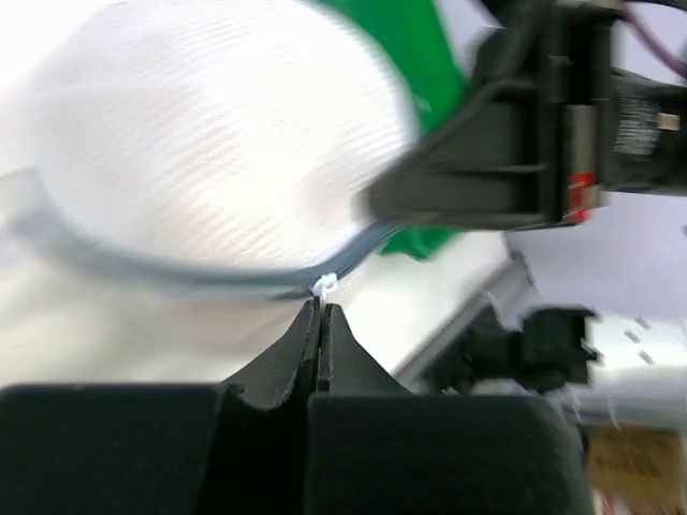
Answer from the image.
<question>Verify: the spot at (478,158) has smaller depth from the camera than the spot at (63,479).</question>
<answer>no</answer>
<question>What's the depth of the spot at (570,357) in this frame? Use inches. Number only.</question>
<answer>16.6</answer>
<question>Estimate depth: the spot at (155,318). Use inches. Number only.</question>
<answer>10.6</answer>
